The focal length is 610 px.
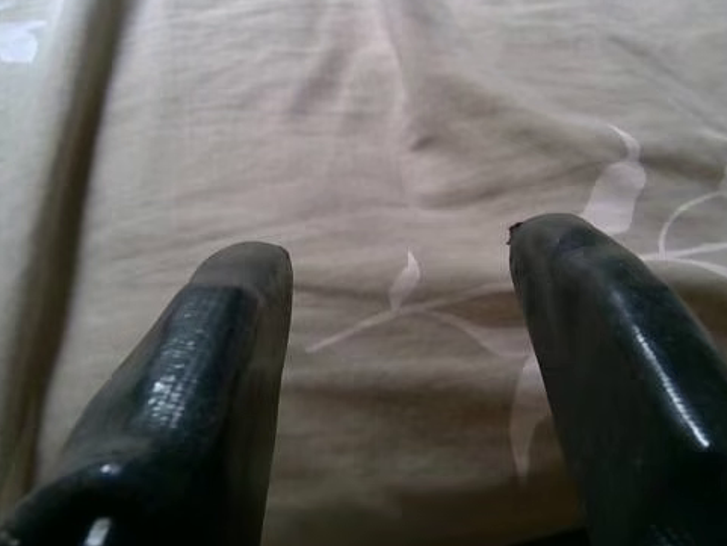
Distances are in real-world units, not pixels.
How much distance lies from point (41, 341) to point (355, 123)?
0.138m

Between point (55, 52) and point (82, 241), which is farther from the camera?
point (55, 52)

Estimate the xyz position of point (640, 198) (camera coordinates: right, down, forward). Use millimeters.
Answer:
(105, -28, 222)

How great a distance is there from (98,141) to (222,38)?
72mm

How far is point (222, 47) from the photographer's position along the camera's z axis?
10.49 inches

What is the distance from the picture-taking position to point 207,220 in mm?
225

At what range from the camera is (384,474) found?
0.202 metres

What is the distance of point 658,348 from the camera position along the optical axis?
6.1cm

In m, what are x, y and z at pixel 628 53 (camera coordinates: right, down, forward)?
(0.118, -0.098, 0.259)

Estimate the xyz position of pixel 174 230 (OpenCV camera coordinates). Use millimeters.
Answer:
(-69, -16, 223)

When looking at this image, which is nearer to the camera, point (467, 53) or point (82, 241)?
point (82, 241)

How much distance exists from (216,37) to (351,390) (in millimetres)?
171

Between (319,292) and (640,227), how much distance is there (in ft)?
0.392

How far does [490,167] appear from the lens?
9.10 inches

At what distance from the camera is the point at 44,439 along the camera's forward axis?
0.197 meters

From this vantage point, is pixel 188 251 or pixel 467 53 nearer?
pixel 188 251

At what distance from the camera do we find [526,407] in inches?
8.02

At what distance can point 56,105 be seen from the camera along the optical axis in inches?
9.79

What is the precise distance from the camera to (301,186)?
0.755 feet

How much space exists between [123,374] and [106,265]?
0.544 feet

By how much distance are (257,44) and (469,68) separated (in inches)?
3.71
